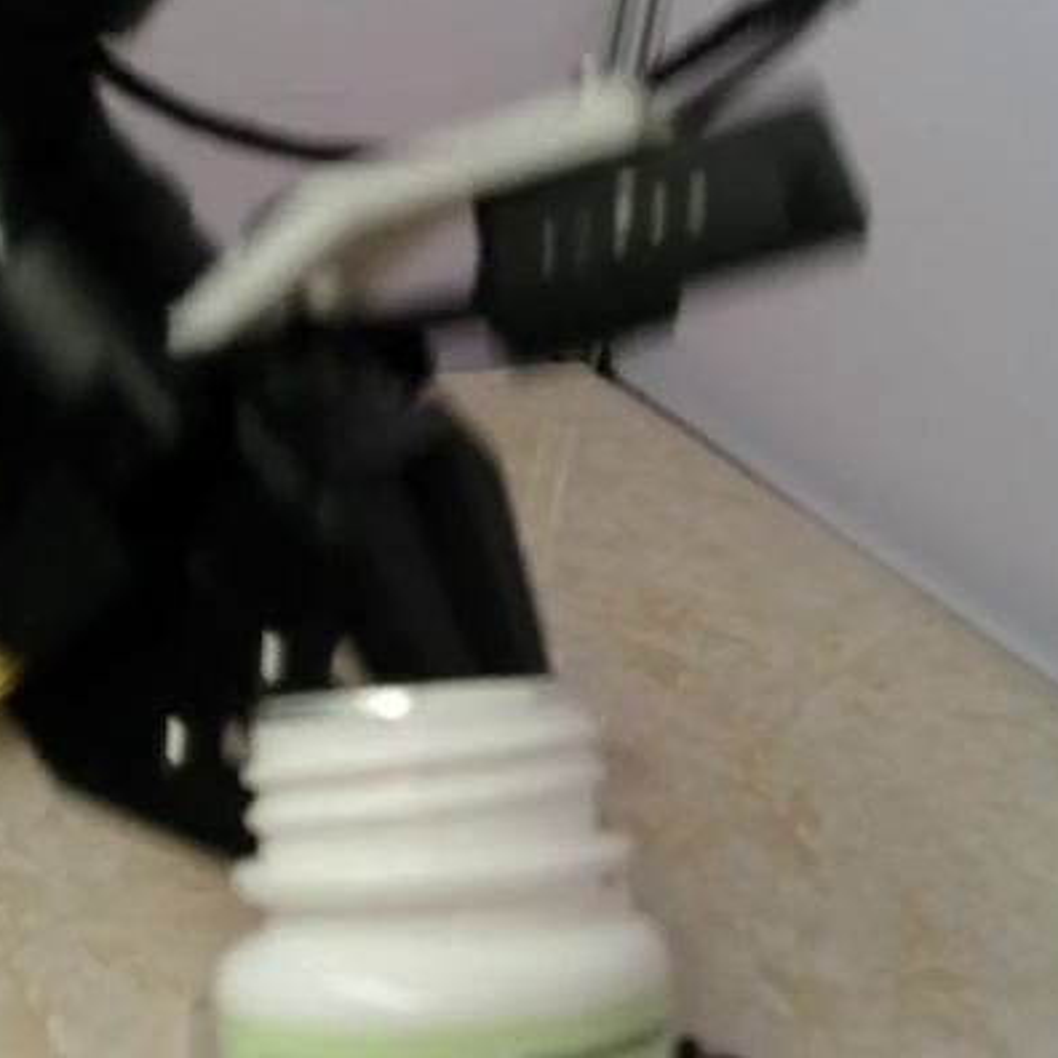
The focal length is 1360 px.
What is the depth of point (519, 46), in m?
0.909
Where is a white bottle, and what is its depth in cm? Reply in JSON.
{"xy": [436, 885], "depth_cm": 7.4}
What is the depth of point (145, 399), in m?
0.164
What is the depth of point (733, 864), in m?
0.506
